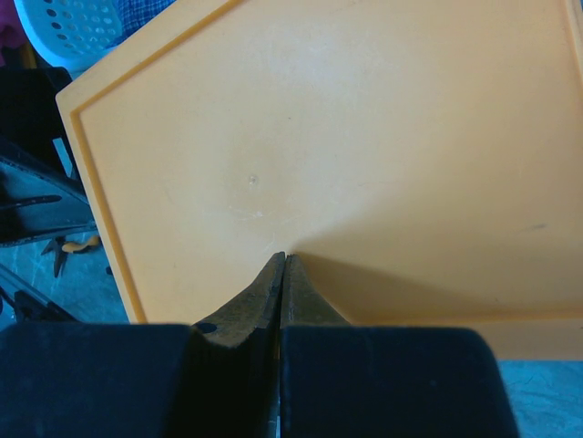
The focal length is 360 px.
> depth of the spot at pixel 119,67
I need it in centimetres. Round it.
17 cm
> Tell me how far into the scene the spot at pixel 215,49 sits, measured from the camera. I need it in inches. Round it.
6 in
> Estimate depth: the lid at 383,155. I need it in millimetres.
123 mm
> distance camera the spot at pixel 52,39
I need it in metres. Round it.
0.30 m
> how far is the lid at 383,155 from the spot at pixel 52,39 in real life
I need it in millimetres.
327 mm
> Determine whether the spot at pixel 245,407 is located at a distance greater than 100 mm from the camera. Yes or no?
no
